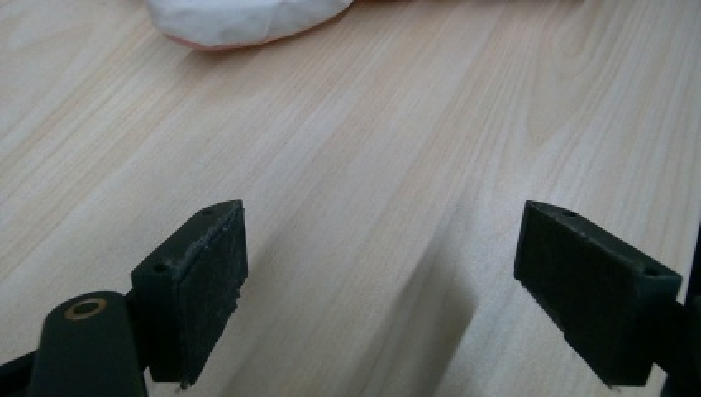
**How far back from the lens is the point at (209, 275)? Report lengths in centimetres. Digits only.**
7.2

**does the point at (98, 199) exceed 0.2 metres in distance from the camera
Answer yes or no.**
No.

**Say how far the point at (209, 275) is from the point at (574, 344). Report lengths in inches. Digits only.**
3.0

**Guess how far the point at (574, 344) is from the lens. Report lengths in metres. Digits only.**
0.074

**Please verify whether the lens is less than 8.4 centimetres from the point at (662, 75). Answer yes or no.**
No.

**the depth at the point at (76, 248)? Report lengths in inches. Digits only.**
4.2

